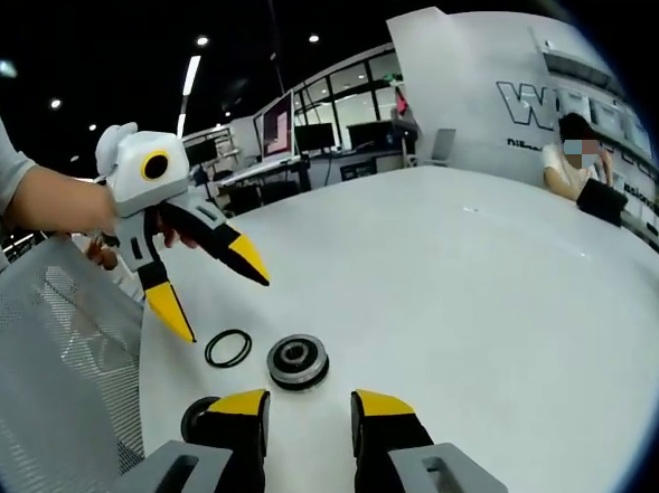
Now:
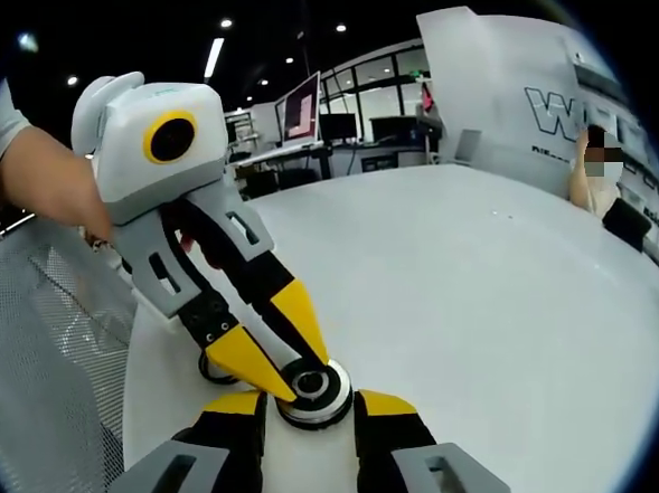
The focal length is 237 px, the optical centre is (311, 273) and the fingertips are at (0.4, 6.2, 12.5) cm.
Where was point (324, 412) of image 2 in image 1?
[306, 372]
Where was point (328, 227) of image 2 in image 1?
[308, 235]
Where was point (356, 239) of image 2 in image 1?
[333, 244]
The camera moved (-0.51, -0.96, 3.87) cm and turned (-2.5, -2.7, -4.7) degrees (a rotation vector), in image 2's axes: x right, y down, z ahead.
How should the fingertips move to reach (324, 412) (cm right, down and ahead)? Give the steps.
Match in image 1: (306, 372)
Lens distortion: too large to triangulate
Depth: about 10.1 cm
Right of the camera: about 0.6 cm
Down from the camera: about 6.8 cm
From the fingertips = (right, down, depth) - fingertips = (0.6, 6.8, 10.1) - (0.4, 6.2, 12.5) = (0.2, 0.6, -2.4) cm
Between the fingers? yes
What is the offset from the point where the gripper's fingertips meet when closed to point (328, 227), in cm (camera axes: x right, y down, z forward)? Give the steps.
Match in image 1: (308, 235)
Lens distortion: small
Without the rotation = (308, 235) rotated by (2.5, 2.7, 4.7) degrees = (323, 225)
Parallax in x = 323 - 328 = -5 px, too small to triangulate
Depth: about 32.9 cm
Right of the camera = (x - centre x) * depth / focal length = (328 - 311) * 32.9 / 237 = 2.4 cm
Down from the camera = (y - centre y) * depth / focal length = (227 - 273) * 32.9 / 237 = -6.4 cm
From the fingertips = (right, down, depth) - fingertips = (2.4, -6.4, 32.9) - (0.4, 6.2, 12.5) = (2.0, -12.6, 20.4) cm
Between the fingers? no
